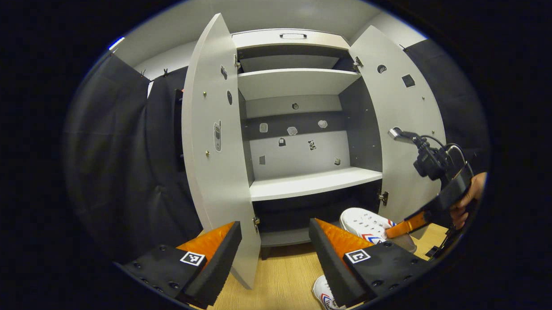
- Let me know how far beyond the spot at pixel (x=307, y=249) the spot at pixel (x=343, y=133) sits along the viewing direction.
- 0.189 metres
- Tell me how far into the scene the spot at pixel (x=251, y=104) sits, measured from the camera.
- 0.597 metres
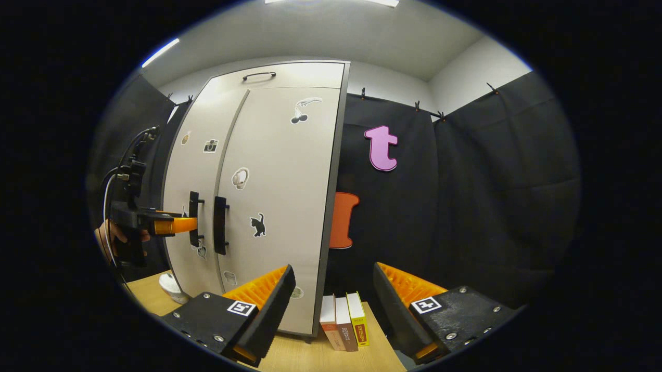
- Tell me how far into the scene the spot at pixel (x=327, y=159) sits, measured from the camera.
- 0.319 metres
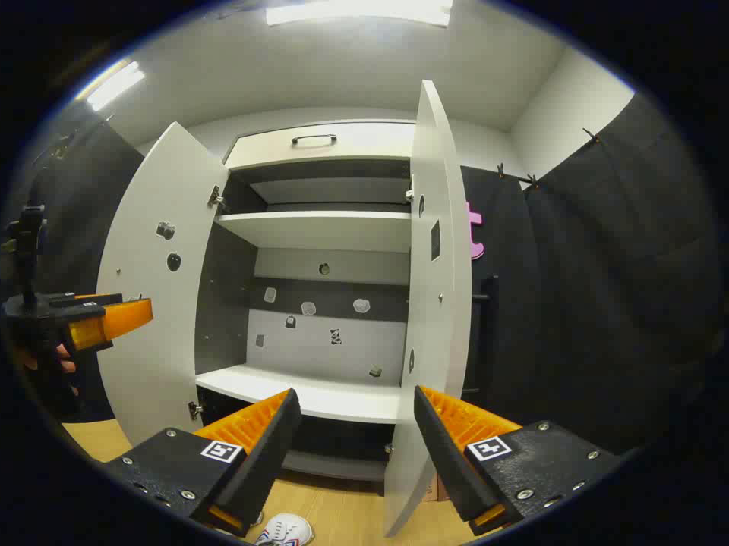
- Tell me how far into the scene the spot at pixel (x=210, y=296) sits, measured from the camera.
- 0.427 metres
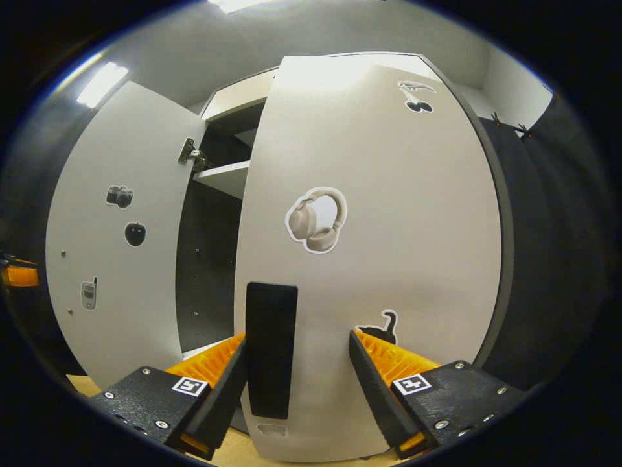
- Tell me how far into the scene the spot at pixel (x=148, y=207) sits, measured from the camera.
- 0.265 metres
